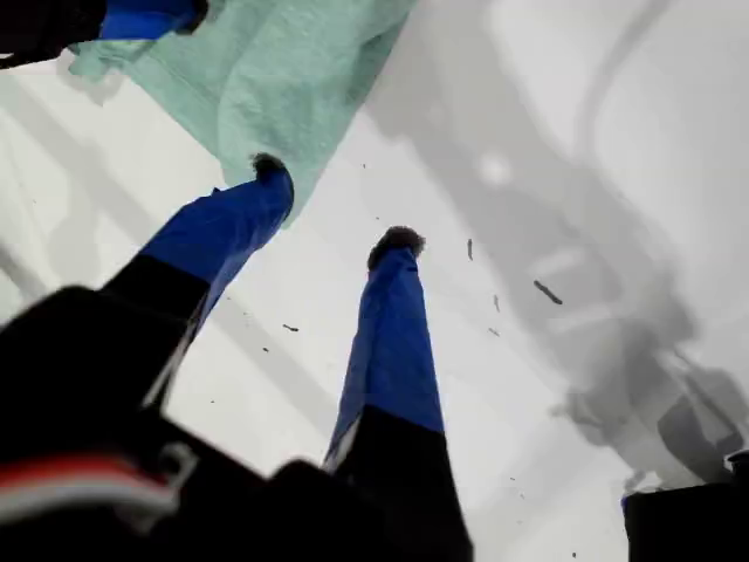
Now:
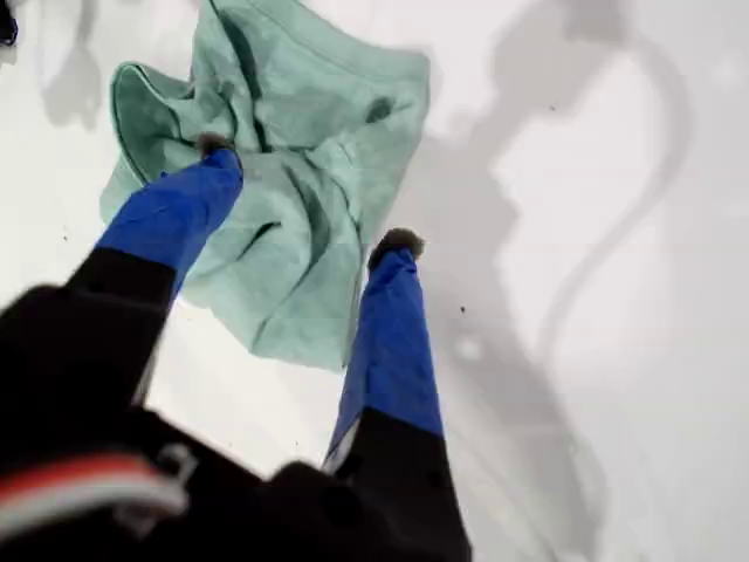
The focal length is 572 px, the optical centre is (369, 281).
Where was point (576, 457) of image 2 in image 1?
out of view
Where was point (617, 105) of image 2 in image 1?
out of view
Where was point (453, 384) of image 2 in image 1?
[615, 63]
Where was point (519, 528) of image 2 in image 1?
[674, 265]
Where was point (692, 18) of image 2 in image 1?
out of view
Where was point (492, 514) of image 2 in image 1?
[637, 249]
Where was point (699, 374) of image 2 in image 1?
out of view
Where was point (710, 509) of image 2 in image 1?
out of view
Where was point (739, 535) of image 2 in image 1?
out of view
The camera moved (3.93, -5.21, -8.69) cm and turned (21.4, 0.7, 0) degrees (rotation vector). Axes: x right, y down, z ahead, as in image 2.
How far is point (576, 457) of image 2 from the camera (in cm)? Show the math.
Match in image 1: out of view, so can't triangulate
Estimated depth ≈ 28.7 cm
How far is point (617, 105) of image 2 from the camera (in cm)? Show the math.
Match in image 1: out of view, so can't triangulate
Estimated depth ≈ 25.3 cm
